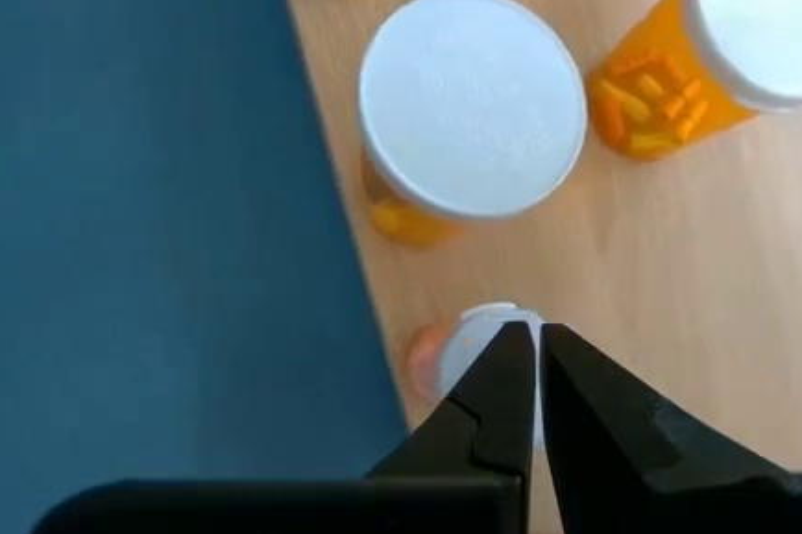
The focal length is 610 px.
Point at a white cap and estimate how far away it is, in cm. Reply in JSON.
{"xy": [470, 87], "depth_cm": 11.7}
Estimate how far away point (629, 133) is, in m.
0.193
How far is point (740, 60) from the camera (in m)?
0.136
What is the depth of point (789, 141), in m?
0.218
